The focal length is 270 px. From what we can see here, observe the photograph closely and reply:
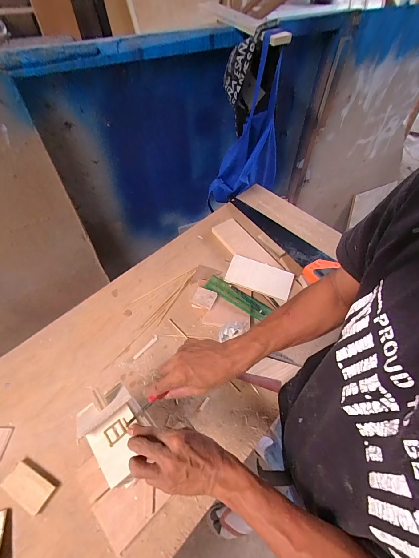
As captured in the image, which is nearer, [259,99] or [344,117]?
[259,99]

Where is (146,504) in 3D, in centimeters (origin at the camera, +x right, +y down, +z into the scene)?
(-11.0, 39.5, 46.6)

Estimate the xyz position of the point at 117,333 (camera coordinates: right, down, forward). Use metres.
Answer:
(-0.225, 0.134, 0.651)

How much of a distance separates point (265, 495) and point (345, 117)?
5.312ft

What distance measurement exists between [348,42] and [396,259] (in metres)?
1.323

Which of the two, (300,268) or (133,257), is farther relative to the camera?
(133,257)

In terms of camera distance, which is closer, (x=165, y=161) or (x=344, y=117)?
(x=165, y=161)

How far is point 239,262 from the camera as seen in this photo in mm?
747

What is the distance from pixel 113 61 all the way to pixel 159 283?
56.0cm

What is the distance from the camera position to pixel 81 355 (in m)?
0.618

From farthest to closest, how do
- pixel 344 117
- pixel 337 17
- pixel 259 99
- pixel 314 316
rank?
1. pixel 344 117
2. pixel 337 17
3. pixel 259 99
4. pixel 314 316

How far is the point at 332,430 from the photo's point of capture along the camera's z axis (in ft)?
1.085

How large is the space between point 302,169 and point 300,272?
79.2 cm

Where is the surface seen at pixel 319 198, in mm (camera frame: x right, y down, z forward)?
(652, -478, 1578)

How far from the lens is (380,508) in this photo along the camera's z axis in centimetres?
23.2

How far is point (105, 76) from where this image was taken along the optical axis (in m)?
0.682

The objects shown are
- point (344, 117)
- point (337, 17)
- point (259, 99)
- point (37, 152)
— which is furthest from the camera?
point (344, 117)

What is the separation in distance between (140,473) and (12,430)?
14.32 inches

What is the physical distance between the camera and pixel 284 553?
0.304 meters

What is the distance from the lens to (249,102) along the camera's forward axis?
0.891 meters

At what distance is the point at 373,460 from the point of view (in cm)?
26.0

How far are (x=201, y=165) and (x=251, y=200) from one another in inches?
9.58

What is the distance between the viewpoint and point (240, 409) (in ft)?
1.882
